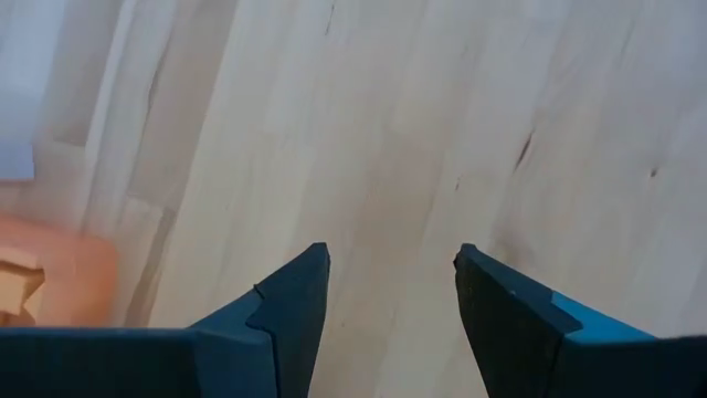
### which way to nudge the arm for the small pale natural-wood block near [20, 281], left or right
The small pale natural-wood block near [20, 281]? left.

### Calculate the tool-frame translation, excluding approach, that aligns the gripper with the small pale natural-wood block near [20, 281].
Move the gripper 26.2 cm left and 9.0 cm down.

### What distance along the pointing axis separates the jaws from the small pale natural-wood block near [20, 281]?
Roughly 13.2 cm.

